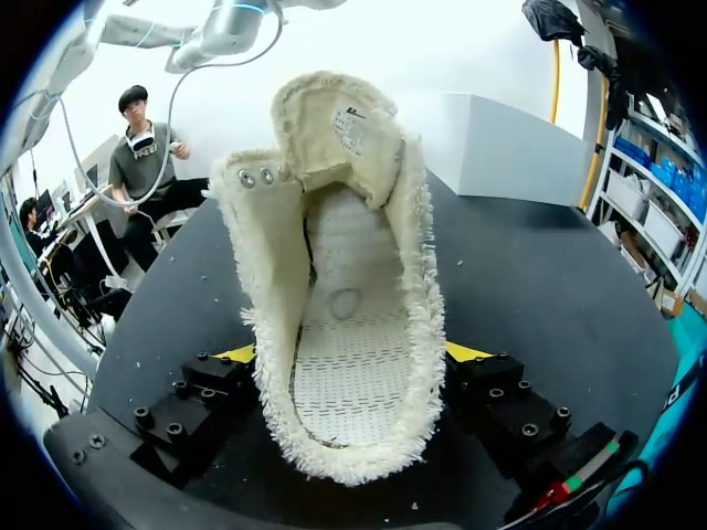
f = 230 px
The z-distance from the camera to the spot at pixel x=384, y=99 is 9.7 centimetres.
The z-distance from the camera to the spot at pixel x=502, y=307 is 14.4 centimetres.
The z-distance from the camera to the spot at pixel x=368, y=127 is 11.3 centimetres.
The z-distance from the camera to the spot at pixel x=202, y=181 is 110.3 centimetres.
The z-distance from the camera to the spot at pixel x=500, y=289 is 15.8 centimetres.
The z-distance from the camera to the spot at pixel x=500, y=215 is 24.9 centimetres.
